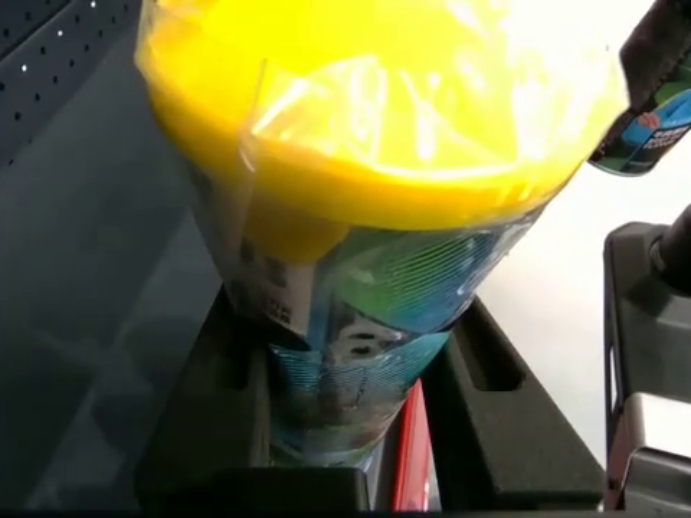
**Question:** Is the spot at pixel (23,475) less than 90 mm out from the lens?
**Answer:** no

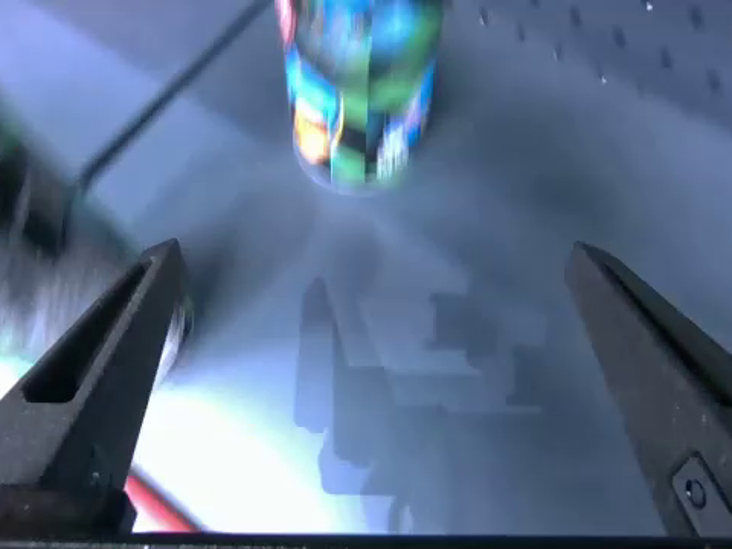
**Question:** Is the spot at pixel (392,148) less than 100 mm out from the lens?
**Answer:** no

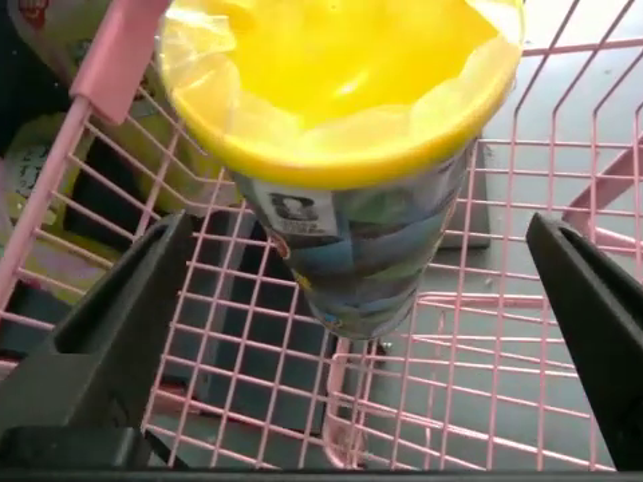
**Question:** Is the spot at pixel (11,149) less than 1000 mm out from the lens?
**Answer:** yes

